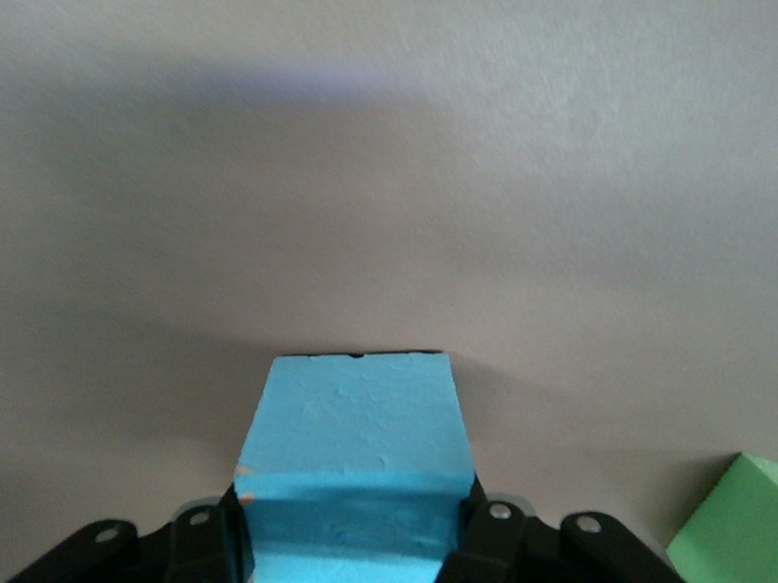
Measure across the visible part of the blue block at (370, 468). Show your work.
Actual size ≈ 6.0 cm
Endpoints: (238, 468), (473, 468)
Size in pixels = 473 − 238 = 235 px
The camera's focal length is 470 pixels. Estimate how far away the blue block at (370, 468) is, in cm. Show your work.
Distance from the camera = focal length × actual size ÷ size in pixels = 470 × 6.0 ÷ 235 = 12.0 cm
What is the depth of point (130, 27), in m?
0.130
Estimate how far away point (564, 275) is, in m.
0.161
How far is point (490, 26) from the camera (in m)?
0.132
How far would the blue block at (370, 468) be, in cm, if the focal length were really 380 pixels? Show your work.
Distance from the camera = focal length × actual size ÷ size in pixels = 380 × 6.0 ÷ 235 = 9.7 cm
